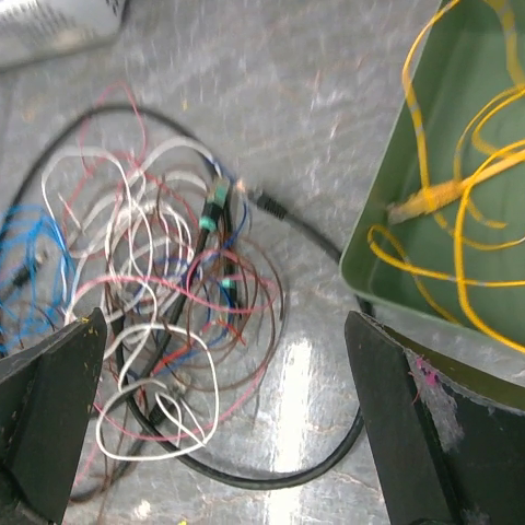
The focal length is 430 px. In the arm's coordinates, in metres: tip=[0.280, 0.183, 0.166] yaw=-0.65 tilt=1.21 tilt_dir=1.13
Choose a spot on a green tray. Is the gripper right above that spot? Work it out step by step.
Green tray: at (459, 73)
Where the gripper would land: (340, 354)
Error right in the image: about 0.095 m
Error up in the image: about 0.174 m
Image right, in the arm's axes = (cos(yaw), sin(yaw)) = (cos(-0.65), sin(-0.65)) = (0.796, -0.605)
Image up, in the arm's axes = (-sin(yaw), cos(yaw)) = (0.605, 0.796)
Move = error right * image right + error up * image up = 0.095 * (0.796, -0.605) + 0.174 * (0.605, 0.796) = (0.181, 0.081) m
New position = tip + move = (0.280, 0.183) + (0.181, 0.081) = (0.461, 0.264) m
Length of the move = sqrt(0.181^2 + 0.081^2) = 0.198 m
Lined up (within 0.02 m)? 0.198 >= 0.02, so no
